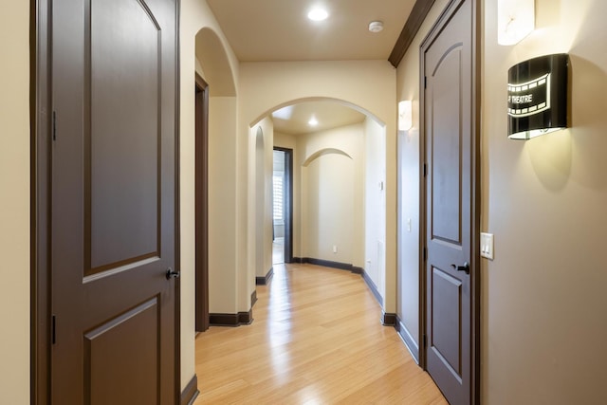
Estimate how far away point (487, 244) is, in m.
1.65
